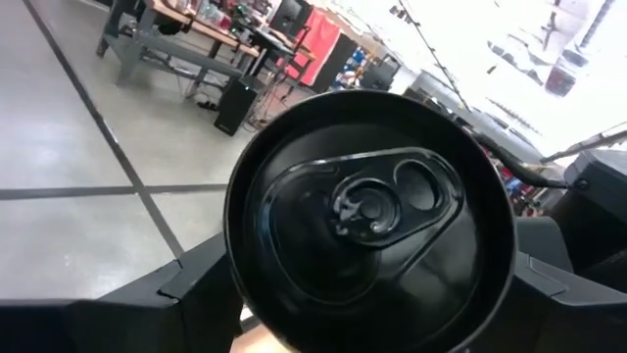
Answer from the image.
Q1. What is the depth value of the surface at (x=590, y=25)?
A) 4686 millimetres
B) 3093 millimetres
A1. B)

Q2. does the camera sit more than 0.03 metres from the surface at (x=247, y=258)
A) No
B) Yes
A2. B)

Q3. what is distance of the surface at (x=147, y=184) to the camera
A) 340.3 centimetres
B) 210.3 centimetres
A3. B)

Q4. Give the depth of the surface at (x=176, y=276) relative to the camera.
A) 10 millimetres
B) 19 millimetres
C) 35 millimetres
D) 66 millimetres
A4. D)

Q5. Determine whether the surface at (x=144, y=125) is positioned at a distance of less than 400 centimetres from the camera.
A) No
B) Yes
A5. B)

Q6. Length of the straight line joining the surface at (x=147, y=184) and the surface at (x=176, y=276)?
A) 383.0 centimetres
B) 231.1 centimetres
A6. B)

